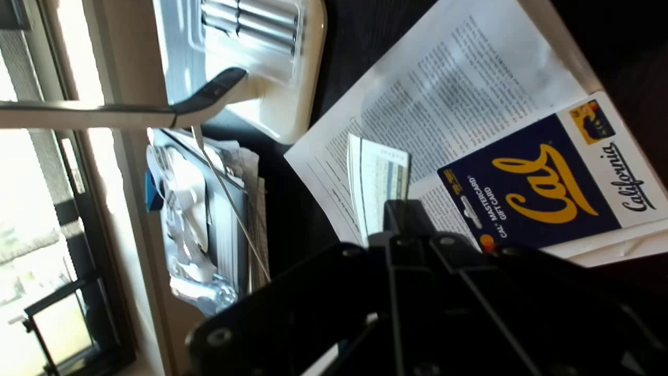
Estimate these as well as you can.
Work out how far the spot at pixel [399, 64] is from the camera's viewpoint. 12.9in
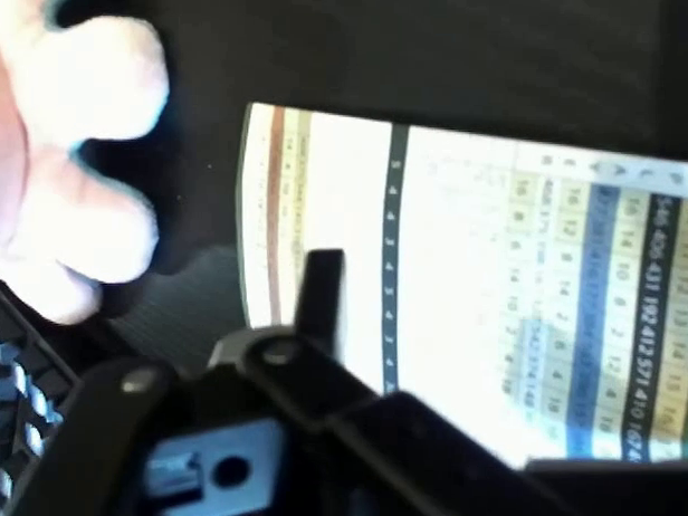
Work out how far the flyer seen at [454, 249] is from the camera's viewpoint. 7.6in
